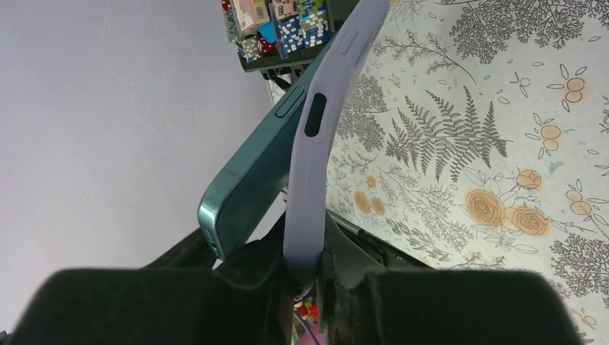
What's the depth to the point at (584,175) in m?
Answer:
0.220 m
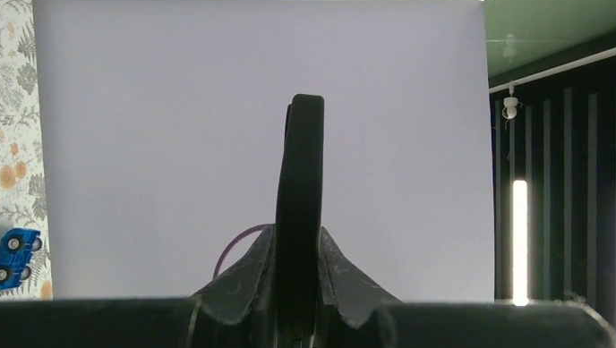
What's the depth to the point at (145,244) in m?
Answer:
0.791 m
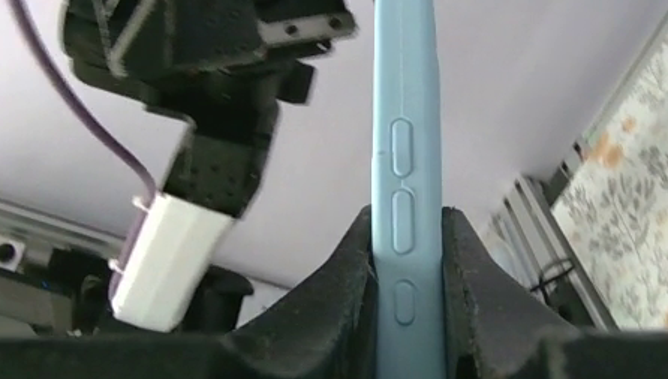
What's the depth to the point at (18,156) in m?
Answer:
0.845 m
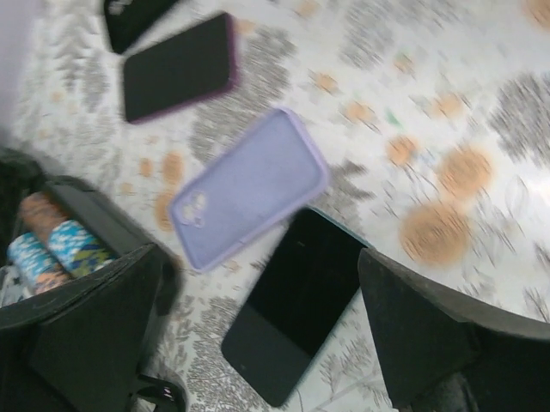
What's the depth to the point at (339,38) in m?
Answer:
0.268 m
